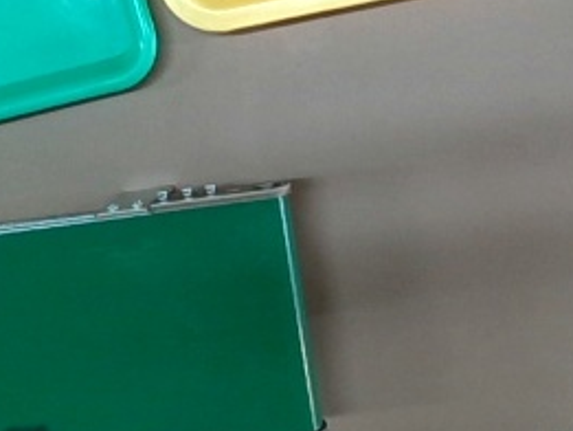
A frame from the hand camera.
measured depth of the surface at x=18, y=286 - 52.7 cm
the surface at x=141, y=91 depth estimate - 56.0 cm
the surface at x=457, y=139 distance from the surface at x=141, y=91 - 20.8 cm
